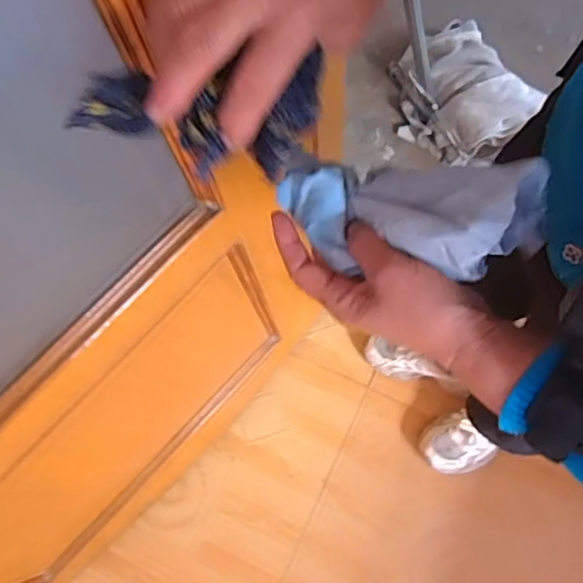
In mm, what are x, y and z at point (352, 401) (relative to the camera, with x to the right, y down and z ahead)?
(128, 230, 1217)

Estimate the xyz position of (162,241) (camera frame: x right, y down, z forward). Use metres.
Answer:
(-0.117, -0.046, 0.531)

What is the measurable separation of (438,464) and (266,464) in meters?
0.343

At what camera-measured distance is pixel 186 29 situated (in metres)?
0.266

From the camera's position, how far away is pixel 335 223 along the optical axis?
36.9 centimetres

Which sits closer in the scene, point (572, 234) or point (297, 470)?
point (572, 234)

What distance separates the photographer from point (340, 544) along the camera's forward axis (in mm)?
1142

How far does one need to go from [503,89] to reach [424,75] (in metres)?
0.177

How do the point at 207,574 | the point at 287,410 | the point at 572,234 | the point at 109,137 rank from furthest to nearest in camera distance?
the point at 109,137 → the point at 287,410 → the point at 207,574 → the point at 572,234

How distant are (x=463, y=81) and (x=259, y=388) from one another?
0.814m

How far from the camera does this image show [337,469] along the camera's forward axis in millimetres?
1182

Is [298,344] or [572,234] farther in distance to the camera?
[298,344]

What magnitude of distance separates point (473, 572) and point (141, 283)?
94.0 centimetres

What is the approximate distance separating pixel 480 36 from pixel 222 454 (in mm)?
1109

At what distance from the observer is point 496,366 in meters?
0.321

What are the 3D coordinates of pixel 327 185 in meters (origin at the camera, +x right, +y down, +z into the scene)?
(0.022, -0.065, 0.355)

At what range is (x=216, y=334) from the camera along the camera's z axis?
106.3cm

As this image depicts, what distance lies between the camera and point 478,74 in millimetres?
1303

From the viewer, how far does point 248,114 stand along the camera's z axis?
287mm

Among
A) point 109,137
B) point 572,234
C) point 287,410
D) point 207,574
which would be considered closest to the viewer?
point 572,234

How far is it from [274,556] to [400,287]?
0.960m

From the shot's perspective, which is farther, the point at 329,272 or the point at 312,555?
the point at 312,555

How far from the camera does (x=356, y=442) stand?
119.6cm
